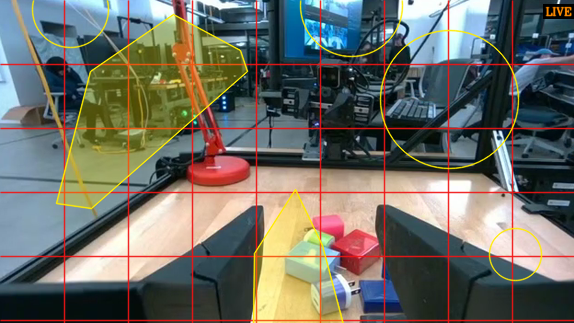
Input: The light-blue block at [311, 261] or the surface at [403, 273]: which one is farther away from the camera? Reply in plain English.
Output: The light-blue block at [311, 261], by depth.
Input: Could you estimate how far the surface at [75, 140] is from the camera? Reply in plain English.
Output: Close to 446.2 cm.
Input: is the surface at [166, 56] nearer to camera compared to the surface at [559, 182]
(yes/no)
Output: no
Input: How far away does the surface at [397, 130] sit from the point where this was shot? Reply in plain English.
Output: Maybe 94.1 cm.
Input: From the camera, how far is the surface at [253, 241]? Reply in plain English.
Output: Roughly 8.6 cm from the viewpoint.
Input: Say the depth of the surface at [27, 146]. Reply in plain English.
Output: Roughly 417.8 cm.
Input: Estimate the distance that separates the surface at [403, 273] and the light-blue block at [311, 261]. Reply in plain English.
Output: About 28.3 cm.
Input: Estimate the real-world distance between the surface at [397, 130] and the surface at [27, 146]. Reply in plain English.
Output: approx 513.4 cm
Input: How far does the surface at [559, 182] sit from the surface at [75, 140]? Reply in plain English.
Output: Looks like 536.7 cm.
